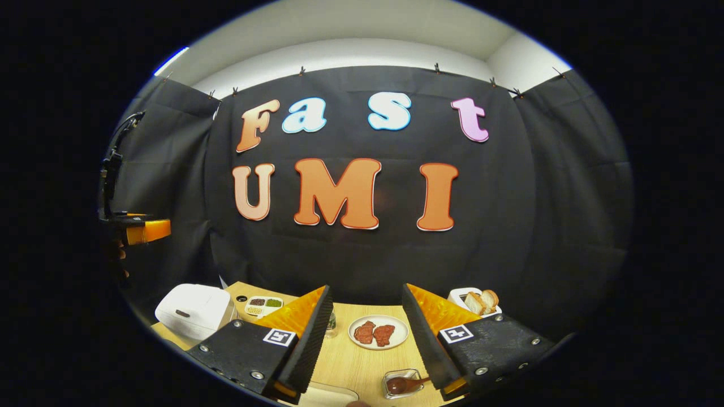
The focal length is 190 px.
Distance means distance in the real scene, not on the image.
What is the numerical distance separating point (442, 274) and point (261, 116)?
1244 mm

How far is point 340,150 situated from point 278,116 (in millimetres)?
416

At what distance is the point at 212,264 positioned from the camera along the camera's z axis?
0.88 m

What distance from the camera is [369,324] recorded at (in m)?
0.51

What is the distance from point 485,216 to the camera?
66.6cm

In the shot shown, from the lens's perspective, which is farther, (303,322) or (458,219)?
(458,219)

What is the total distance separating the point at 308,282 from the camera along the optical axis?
0.76 meters

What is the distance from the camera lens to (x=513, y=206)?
2.105 feet

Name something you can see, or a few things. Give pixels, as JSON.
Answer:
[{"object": "wooden spoon", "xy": [408, 384]}]

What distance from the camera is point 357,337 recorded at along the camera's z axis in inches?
17.08

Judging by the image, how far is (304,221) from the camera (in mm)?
739

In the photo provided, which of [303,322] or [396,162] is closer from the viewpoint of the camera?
[303,322]

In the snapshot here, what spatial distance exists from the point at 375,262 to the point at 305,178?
19.42 inches

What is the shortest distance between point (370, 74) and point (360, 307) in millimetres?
1272

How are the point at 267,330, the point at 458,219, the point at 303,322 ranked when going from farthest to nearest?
the point at 458,219
the point at 303,322
the point at 267,330

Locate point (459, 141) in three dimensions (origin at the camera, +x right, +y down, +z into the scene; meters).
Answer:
(0.424, -0.332, 0.676)

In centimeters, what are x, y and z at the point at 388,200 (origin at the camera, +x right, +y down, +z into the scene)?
(10.1, -3.3, 70.3)

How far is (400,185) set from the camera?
2.288 ft
